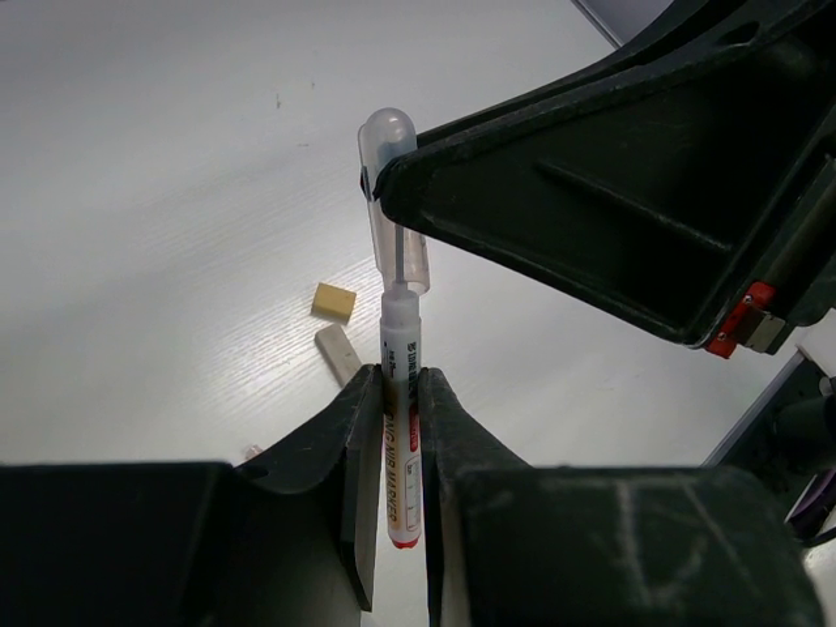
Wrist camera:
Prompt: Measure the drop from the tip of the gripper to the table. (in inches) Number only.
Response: 9.8

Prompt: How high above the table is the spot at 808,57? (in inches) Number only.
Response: 13.4

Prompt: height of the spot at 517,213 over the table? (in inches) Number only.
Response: 11.9

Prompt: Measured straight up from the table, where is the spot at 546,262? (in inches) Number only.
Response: 11.6

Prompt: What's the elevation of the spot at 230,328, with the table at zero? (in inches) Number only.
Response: 0.0

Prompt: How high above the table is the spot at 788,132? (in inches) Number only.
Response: 13.0

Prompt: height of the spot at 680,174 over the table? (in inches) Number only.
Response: 12.4

